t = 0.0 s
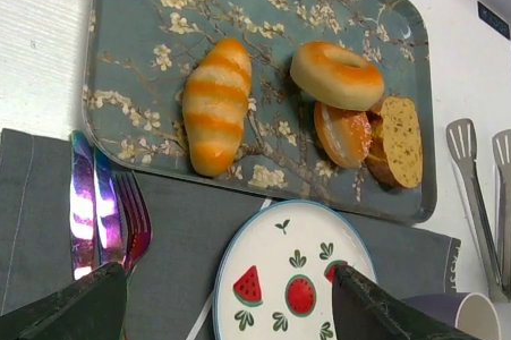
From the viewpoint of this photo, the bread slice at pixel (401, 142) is 20.7 in away.
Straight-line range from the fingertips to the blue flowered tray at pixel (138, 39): 11.8 in.
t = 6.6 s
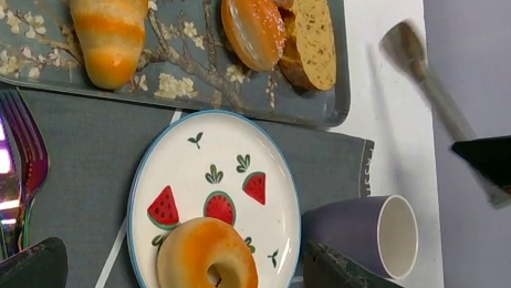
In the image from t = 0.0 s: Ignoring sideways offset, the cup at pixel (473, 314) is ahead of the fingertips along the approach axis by 5.3 in.
